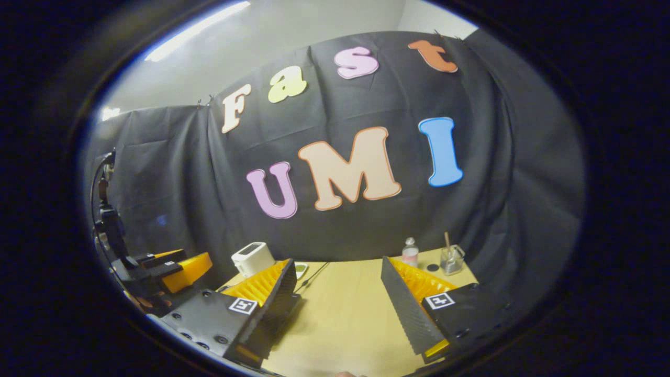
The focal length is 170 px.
Q: I'd like the distance from the camera to the spot at (261, 182). No need to be exact.
A: 31 inches
Q: Check whether the distance from the camera to the spot at (440, 201) exceeds 10 inches. Reply YES or NO.
A: YES
Q: The spot at (360, 287) is how far from the camera? No need to be exact.
A: 23 inches
Q: Range to the spot at (341, 284)? No need to be exact.
A: 25 inches
Q: What's the length of the vector from the spot at (341, 284) to the spot at (360, 287)? No need to be exact.
A: 4 inches
Q: Compare the depth of the spot at (378, 289) and the spot at (252, 258). Which is farther?
A: the spot at (252, 258)
Q: Tell me the distance between the spot at (261, 182) and the spot at (252, 258). No need to be exact.
A: 18 inches
